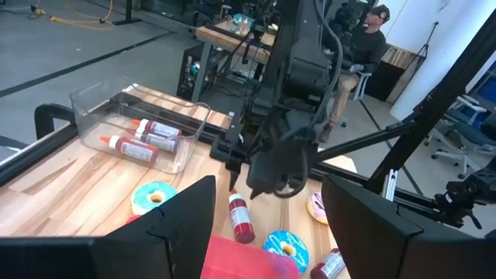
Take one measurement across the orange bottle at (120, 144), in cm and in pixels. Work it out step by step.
Physical size ≈ 12.4 cm
Edge pixels: (100, 138), (156, 156)
Apparent size = √((156 - 100)² + (156 - 138)²) = 59 px
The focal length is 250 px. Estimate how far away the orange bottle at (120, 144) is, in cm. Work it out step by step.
Depth = focal length · physical size / apparent size = 250 · 12.4 / 59 = 52.5 cm
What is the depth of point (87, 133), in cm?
52.1
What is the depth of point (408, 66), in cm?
382.3
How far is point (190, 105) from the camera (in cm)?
81.5
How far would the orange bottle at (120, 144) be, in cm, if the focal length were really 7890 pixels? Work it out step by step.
Depth = focal length · physical size / apparent size = 7890 · 12.4 / 59 = 1658.2 cm
